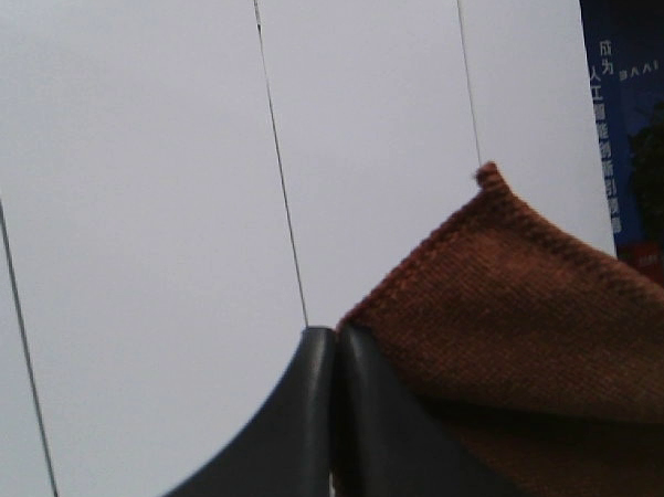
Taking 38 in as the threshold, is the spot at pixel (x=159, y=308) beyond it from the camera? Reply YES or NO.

NO

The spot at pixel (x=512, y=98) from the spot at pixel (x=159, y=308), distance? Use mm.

622 mm

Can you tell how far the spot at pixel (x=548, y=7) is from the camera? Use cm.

89.7 cm

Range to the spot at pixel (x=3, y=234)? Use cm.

41.4 cm

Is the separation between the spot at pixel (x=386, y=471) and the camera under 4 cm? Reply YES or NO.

NO

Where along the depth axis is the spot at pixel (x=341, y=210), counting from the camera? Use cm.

62.3 cm

